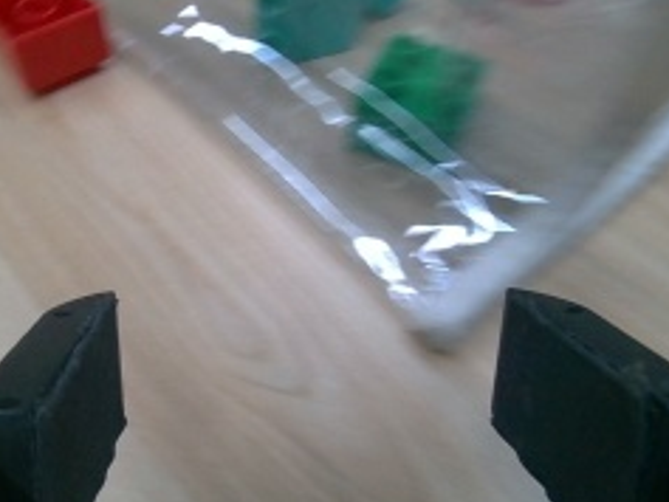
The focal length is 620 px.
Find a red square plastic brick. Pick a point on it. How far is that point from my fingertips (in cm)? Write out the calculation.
Where the fingertips would meet: pixel (304, 323), depth ~ 11.2 cm
Red square plastic brick: pixel (38, 12), depth ~ 19.8 cm
Ahead = object depth - fingertip depth = 19.8 - 11.2 = 8.6 cm
Right of the fingertips ~ -8.0 cm
Down from the fingertips ~ -9.6 cm
Total distance = sqrt(ahead**2 + right**2 + down**2) = sqrt(8.6**2 + (-8.0)**2 + (-9.6)**2) = 15.2 cm
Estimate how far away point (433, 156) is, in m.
0.181
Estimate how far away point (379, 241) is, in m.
0.170
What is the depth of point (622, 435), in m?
0.070
